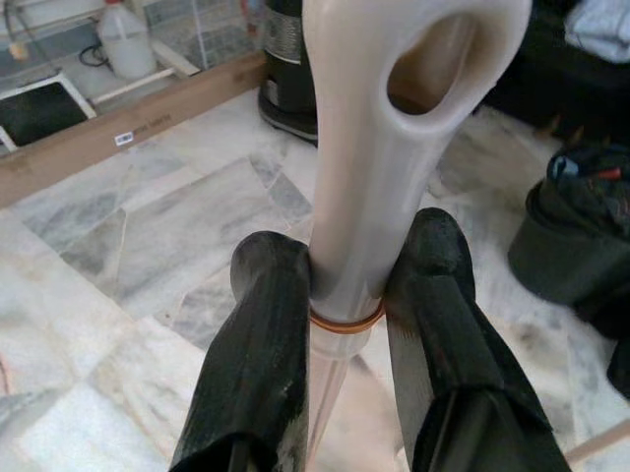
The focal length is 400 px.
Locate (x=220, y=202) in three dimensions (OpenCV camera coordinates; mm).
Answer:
(-272, -87, 1093)

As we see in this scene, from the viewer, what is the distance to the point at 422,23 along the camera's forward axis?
0.064 m

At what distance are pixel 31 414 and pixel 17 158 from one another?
2.123 feet

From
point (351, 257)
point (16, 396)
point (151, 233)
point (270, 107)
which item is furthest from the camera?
point (270, 107)

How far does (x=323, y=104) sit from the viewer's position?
65mm

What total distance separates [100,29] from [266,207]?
837 mm

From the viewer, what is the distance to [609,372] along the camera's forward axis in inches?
33.56

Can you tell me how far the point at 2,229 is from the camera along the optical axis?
3.333 ft

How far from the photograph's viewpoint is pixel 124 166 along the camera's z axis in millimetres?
1163

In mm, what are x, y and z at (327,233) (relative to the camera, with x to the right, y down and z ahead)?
(1, 0, 85)

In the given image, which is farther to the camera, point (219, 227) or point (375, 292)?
point (219, 227)

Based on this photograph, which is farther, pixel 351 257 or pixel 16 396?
pixel 16 396

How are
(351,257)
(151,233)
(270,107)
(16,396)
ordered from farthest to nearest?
1. (270,107)
2. (151,233)
3. (16,396)
4. (351,257)

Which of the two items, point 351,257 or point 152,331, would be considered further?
point 152,331

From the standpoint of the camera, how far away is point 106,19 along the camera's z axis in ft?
4.189

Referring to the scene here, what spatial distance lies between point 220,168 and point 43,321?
0.577m

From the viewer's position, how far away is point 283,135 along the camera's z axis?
127.0 centimetres

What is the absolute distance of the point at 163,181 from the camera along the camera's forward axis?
1.133m

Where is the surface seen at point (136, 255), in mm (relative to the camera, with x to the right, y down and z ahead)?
(-450, 52, 983)

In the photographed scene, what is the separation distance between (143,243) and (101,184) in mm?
260

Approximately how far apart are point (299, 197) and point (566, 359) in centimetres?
73.8

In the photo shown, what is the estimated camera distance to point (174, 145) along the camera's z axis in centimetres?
122.6

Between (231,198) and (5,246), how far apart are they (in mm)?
560
